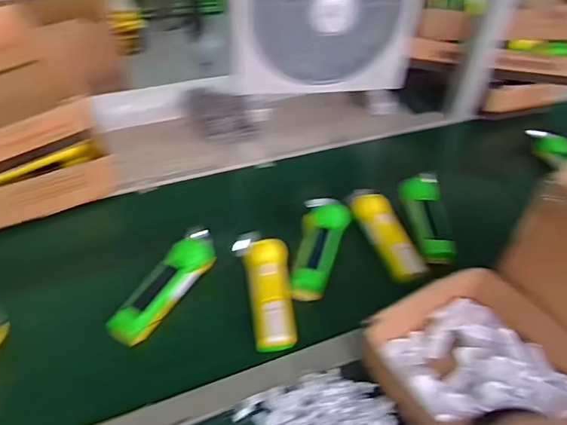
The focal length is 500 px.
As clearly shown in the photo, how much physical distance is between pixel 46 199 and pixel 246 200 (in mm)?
521

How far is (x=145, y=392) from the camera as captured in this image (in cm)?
61.5

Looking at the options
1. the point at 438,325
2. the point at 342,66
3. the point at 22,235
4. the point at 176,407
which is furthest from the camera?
the point at 342,66

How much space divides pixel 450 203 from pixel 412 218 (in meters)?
0.510

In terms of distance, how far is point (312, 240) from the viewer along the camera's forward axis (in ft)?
2.626

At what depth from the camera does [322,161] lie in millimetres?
1166

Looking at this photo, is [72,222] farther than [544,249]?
Yes

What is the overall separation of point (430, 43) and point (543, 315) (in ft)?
2.493

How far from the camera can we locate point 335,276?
36.19 inches

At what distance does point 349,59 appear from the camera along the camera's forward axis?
3.452 ft

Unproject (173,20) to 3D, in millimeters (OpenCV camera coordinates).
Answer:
(-360, -625, 1632)

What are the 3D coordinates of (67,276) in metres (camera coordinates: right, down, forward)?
(-0.373, 0.111, 0.864)

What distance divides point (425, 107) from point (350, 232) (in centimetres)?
59.2

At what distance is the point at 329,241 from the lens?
794 mm

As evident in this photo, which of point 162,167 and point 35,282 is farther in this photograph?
point 162,167

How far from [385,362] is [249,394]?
0.173m

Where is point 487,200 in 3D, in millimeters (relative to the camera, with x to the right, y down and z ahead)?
(494, -30, 1215)

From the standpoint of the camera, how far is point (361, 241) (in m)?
0.878

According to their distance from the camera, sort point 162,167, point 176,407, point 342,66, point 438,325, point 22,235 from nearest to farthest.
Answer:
point 176,407 → point 438,325 → point 22,235 → point 162,167 → point 342,66

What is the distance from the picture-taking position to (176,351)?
650 millimetres

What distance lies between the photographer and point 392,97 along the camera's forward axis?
118.4cm

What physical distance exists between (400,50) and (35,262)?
0.832m

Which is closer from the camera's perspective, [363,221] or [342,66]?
[363,221]
